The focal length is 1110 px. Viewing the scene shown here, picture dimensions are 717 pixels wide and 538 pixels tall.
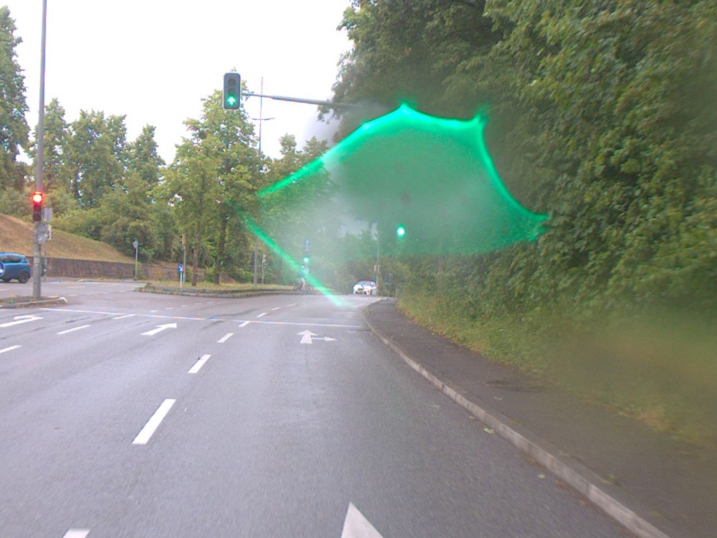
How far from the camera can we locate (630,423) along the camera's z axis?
10.7 metres

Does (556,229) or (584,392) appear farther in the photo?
(556,229)

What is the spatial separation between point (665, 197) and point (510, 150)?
4.80 m

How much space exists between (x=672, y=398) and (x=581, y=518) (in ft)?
11.7

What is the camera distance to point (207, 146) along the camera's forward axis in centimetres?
5463

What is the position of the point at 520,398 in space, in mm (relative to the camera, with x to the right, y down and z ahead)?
(1742, 1331, 12128)

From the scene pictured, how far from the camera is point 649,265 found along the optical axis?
12724mm

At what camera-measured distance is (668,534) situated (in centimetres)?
631

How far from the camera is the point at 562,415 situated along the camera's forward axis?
10900 mm

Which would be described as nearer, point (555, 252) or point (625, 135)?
point (625, 135)

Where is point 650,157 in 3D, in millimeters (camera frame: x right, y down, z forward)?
(3325, -1213, 12860)

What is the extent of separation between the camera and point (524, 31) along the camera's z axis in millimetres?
16548

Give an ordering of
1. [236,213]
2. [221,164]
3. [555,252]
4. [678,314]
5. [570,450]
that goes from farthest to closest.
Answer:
[236,213] → [221,164] → [555,252] → [678,314] → [570,450]

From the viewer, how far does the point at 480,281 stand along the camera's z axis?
85.6ft

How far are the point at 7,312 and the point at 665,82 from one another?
752 inches

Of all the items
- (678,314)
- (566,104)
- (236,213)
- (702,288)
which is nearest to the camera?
(702,288)

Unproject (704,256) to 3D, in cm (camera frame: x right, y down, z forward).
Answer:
(305, -11, 1000)

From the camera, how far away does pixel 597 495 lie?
7501 mm

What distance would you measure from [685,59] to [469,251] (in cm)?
1697

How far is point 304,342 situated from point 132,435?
12.1 metres

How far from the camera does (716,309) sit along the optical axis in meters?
12.2

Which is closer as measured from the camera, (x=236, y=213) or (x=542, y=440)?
(x=542, y=440)

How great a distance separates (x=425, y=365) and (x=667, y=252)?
195 inches
